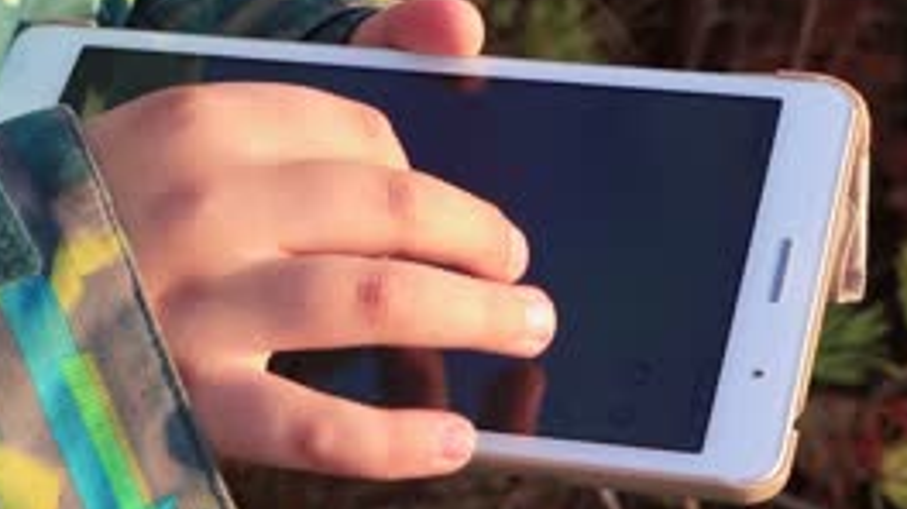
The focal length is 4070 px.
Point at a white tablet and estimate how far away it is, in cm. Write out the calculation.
Position in the image: (602, 221)
Edges: (25, 36), (815, 331)
Apparent size = √((815 - 25)² + (331 - 36)²) = 843 px
True size ≈ 19.5 cm
Distance = focal length × true size / apparent size = 4070 × 19.5 / 843 = 94.1 cm
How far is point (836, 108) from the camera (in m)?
0.95
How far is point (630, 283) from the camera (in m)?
0.93
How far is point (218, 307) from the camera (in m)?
0.84
